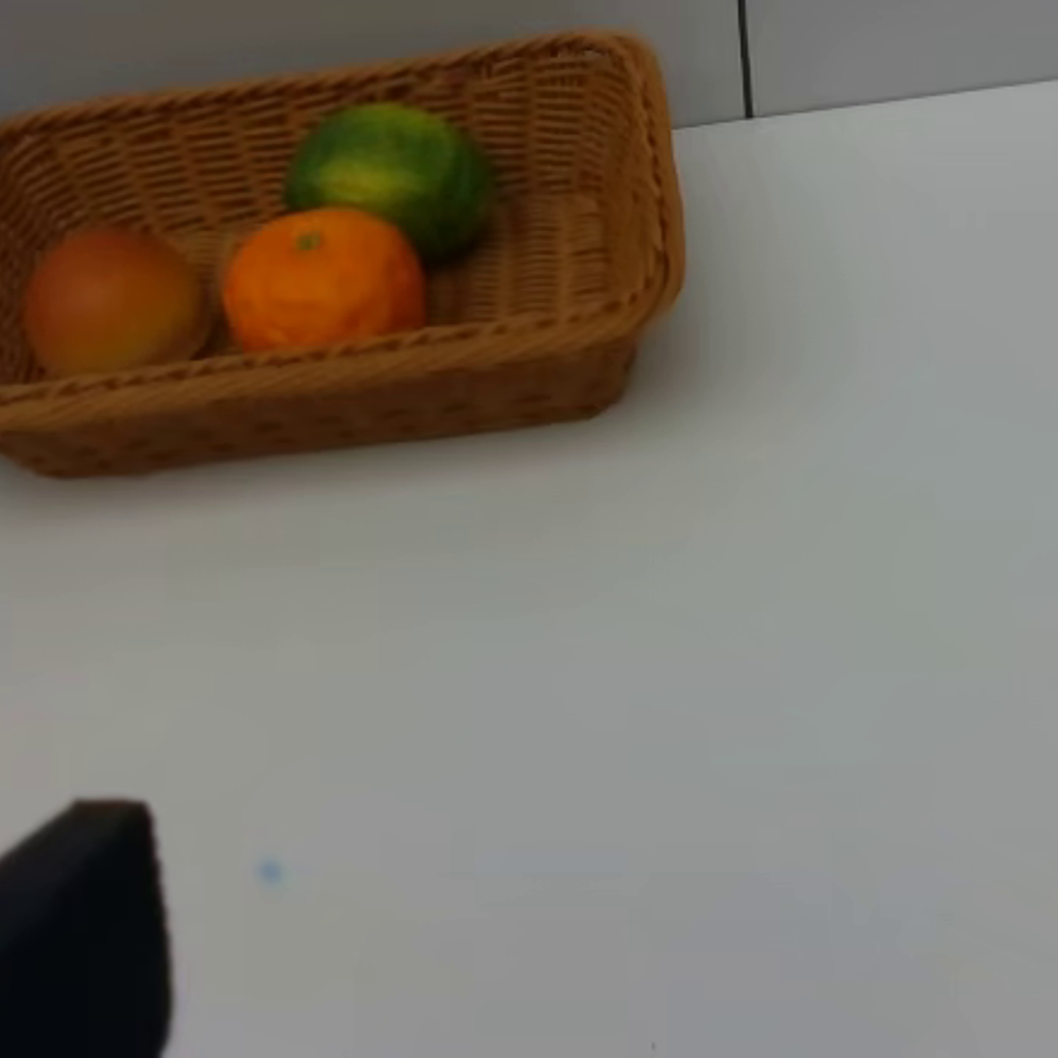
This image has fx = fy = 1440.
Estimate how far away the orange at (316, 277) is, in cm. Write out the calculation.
Real size ~ 7.2 cm
Edges: (224, 289), (420, 264)
Apparent size = sqrt((420 - 224)**2 + (289 - 264)**2) = 198 px
Depth = focal length * real size / apparent size = 1440 * 7.2 / 198 = 52.4 cm
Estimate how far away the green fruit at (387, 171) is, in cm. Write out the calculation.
Real size ~ 7.6 cm
Edges: (307, 142), (490, 208)
Apparent size = sqrt((490 - 307)**2 + (208 - 142)**2) = 195 px
Depth = focal length * real size / apparent size = 1440 * 7.6 / 195 = 56.1 cm
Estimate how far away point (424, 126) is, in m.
0.578
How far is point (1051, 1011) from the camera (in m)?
0.377
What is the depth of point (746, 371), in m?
0.556
